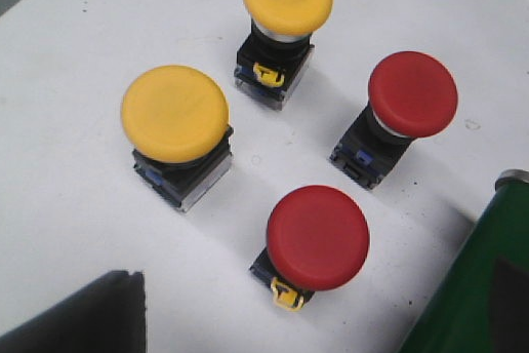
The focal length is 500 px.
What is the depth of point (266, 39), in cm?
22.2
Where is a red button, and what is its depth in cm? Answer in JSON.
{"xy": [319, 239], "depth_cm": 18.0}
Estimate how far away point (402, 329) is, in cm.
24.8
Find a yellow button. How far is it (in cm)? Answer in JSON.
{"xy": [175, 111], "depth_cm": 18.5}
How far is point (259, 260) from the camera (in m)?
0.214
